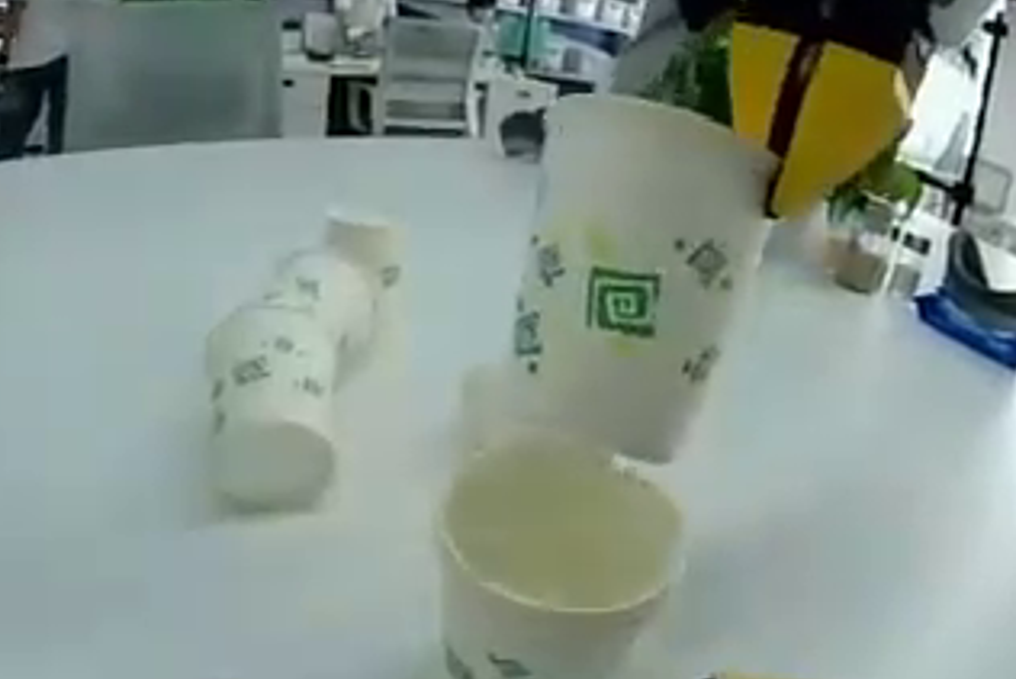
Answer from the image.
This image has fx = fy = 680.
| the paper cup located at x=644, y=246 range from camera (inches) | 6.1 |
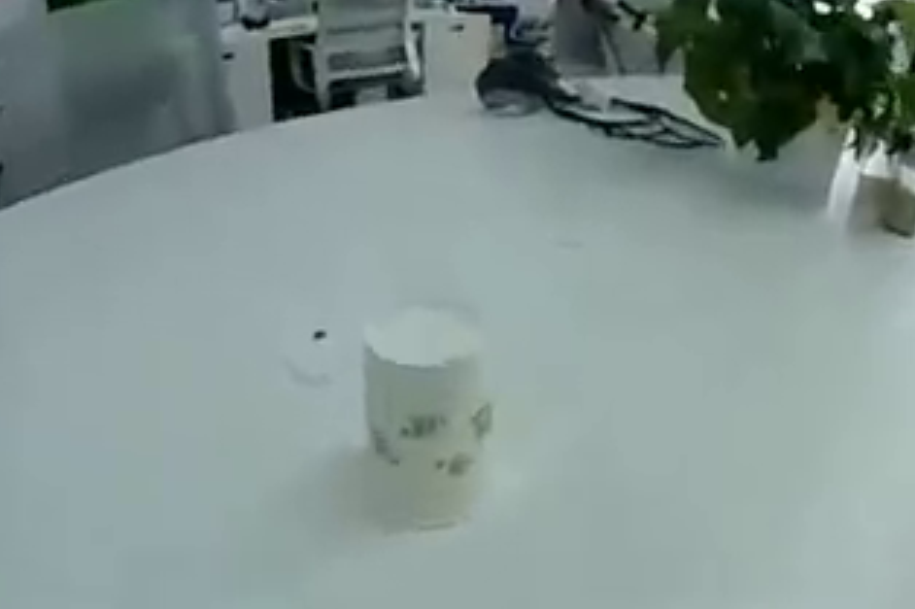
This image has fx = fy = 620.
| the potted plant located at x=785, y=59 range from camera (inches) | 21.7 |
